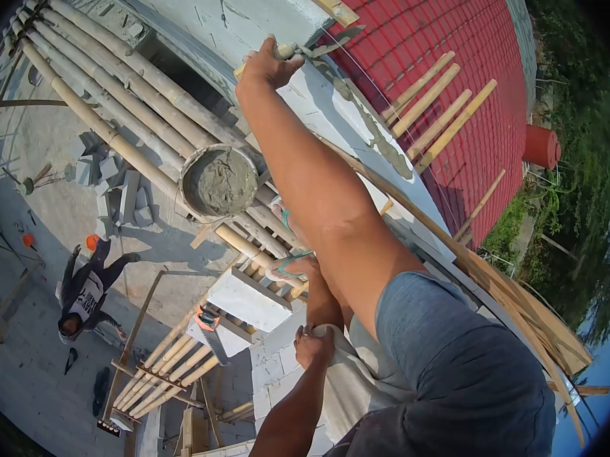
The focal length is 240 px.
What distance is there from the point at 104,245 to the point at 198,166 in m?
1.94

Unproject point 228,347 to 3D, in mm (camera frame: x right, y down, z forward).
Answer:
(-413, 652, 1114)

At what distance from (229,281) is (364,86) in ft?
4.89

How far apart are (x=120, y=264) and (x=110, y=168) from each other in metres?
1.12

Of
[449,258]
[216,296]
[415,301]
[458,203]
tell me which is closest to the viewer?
[415,301]

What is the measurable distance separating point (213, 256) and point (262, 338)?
141.1cm

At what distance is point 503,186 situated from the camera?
3.17 meters

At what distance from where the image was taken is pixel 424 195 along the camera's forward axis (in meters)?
0.68

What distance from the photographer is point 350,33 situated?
1.060 feet

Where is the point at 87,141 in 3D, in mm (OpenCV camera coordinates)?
(-1897, -779, 1277)

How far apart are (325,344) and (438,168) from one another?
229.0 centimetres

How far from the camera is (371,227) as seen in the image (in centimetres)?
24.1

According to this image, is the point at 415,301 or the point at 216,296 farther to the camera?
the point at 216,296

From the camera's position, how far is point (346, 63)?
1.23 metres

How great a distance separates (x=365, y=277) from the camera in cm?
20.5

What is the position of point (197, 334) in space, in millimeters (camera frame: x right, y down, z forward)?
(-558, 554, 1042)

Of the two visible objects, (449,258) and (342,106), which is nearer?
(342,106)

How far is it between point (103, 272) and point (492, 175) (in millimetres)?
5133

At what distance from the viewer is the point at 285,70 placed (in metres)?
0.33

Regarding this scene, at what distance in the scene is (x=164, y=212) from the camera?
88.18 inches

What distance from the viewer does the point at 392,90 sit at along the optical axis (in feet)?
4.80

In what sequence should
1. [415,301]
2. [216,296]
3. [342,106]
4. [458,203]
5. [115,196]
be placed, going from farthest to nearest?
[458,203], [115,196], [216,296], [342,106], [415,301]

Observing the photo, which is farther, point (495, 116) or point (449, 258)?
point (495, 116)
